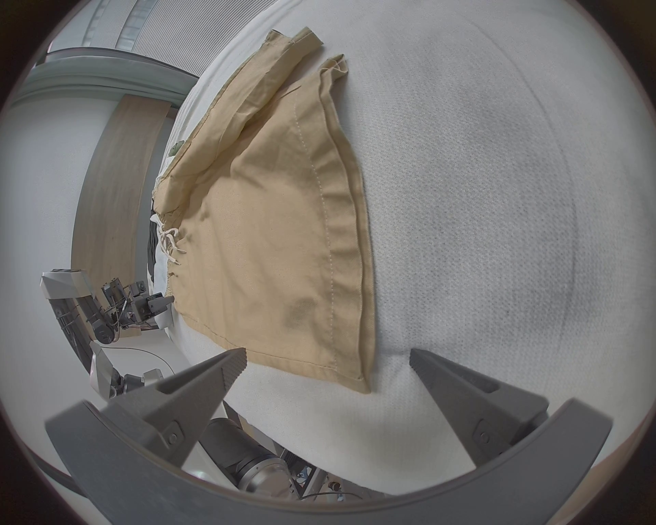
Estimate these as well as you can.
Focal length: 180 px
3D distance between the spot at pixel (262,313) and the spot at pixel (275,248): 55 millimetres
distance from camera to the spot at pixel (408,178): 74 millimetres
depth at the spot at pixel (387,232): 81 millimetres
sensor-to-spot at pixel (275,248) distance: 128 millimetres
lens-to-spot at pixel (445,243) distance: 66 millimetres
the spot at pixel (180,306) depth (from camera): 297 millimetres
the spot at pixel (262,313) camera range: 138 millimetres
